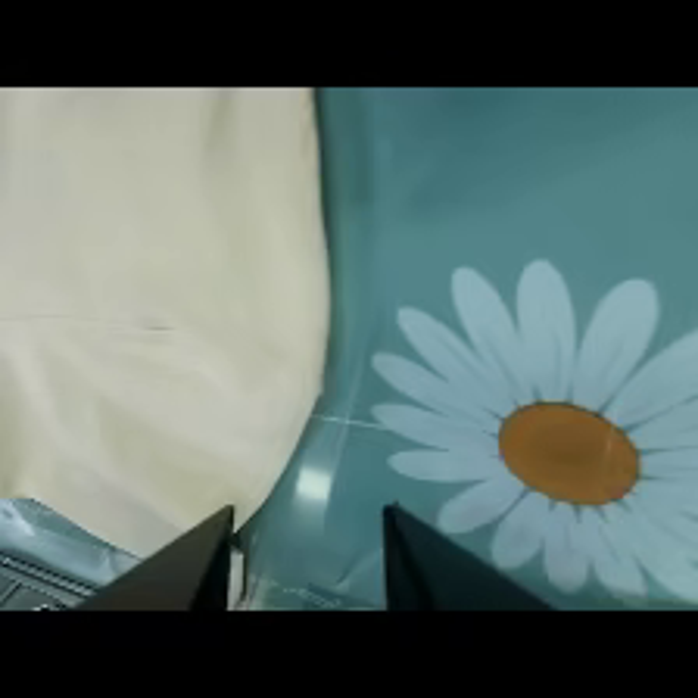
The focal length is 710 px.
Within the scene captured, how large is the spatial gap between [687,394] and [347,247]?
0.098 metres

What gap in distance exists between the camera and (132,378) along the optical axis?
30.1 cm

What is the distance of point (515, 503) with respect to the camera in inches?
9.43

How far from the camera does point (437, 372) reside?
220 mm

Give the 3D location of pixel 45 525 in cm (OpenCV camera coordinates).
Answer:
(-17.2, 9.1, 47.7)

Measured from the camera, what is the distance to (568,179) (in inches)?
6.44

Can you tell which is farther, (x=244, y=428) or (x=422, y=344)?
(x=244, y=428)

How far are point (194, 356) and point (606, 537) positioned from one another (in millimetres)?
157

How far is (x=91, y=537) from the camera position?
454 millimetres

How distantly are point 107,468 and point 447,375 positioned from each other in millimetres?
200

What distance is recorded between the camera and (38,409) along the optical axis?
362mm

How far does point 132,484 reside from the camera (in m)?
0.350

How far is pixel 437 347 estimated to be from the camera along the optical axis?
214 millimetres

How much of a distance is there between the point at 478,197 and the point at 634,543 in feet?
0.404

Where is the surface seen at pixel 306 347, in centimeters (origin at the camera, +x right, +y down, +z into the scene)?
(0.1, -1.4, 24.0)

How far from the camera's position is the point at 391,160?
0.597 feet

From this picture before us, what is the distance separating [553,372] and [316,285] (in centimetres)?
7.4

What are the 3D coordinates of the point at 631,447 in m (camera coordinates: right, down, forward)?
(0.092, 0.016, 0.202)

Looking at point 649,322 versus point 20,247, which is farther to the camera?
point 20,247

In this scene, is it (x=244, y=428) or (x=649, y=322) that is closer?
(x=649, y=322)

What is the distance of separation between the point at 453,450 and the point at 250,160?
11.3 centimetres
